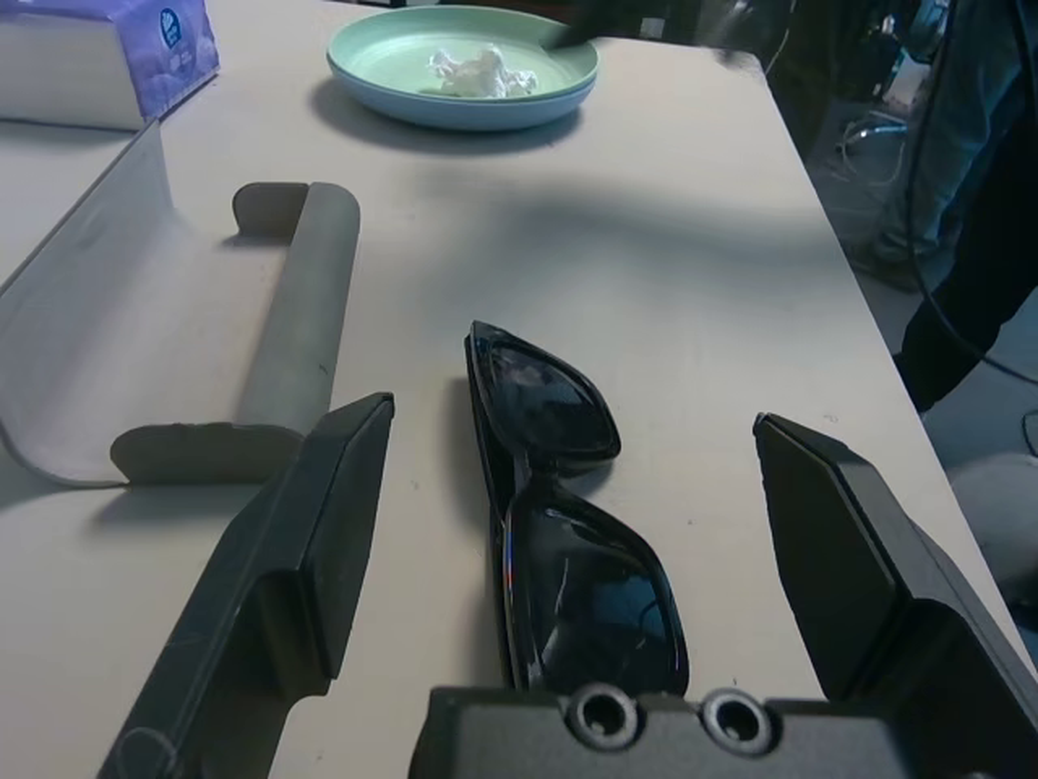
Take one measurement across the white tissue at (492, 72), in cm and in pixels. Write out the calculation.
Actual size ~ 7.8 cm
Endpoints: (433, 72), (532, 72)
Size in pixels = 532 - 433 = 99 px
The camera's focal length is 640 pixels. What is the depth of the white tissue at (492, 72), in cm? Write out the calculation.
Depth = focal length * actual size / size in pixels = 640 * 7.8 / 99 = 50.4 cm
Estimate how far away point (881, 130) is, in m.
2.24
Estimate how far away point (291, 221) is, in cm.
33.0
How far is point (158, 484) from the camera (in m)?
0.22
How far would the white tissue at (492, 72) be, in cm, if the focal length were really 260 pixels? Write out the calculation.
Depth = focal length * actual size / size in pixels = 260 * 7.8 / 99 = 20.5 cm
